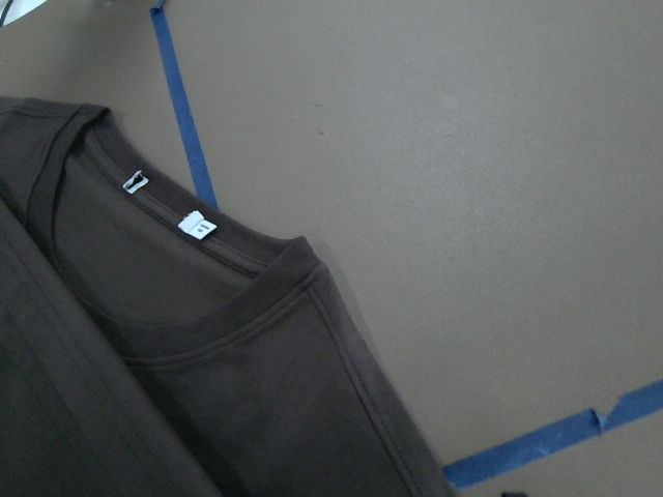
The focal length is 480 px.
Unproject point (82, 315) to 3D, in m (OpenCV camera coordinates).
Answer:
(-0.134, 0.037, 0.255)

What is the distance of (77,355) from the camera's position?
0.246 m

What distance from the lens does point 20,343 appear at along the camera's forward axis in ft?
0.838

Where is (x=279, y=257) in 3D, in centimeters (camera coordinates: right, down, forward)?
(-2.7, 0.5, 24.4)

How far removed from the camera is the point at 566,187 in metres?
0.236

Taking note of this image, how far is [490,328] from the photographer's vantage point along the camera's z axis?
215 millimetres

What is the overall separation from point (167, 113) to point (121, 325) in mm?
138

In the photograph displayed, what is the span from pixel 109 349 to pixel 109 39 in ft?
0.754

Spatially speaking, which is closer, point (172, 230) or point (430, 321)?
point (430, 321)

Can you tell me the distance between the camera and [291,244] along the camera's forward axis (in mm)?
246

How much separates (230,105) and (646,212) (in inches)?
9.25

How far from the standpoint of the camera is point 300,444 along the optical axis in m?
0.208

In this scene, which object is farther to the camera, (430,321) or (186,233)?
(186,233)

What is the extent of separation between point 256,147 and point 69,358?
15.1cm

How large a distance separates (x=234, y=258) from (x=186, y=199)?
0.050m

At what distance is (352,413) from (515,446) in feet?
0.222

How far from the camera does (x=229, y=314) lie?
0.786ft

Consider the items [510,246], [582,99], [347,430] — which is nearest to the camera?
[347,430]

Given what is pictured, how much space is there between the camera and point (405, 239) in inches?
9.46

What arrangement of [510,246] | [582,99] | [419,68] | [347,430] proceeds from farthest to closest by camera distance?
1. [419,68]
2. [582,99]
3. [510,246]
4. [347,430]

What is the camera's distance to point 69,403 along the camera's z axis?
236 millimetres

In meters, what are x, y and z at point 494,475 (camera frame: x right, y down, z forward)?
(0.065, 0.091, 0.191)
